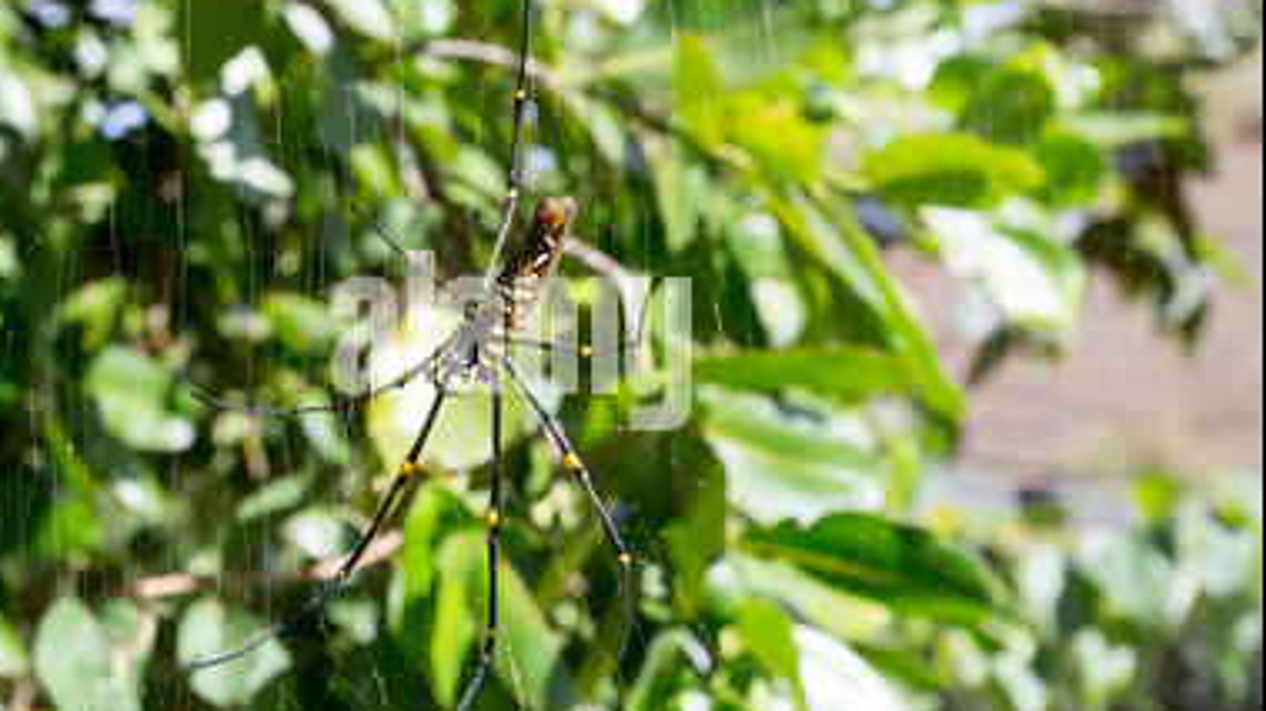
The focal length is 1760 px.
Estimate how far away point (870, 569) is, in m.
0.49
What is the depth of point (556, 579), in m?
0.50
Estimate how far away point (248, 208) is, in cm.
51.0
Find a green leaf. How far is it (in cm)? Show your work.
Location: (883, 565)
Edge pixels: (749, 529), (990, 595)
Apparent span = √((990 − 749)² + (595 − 529)²) = 250 px
Physical span ≈ 7.0 cm
Distance from the camera = focal length × physical span ÷ apparent span = 1760 × 7.0 ÷ 250 = 49.3 cm
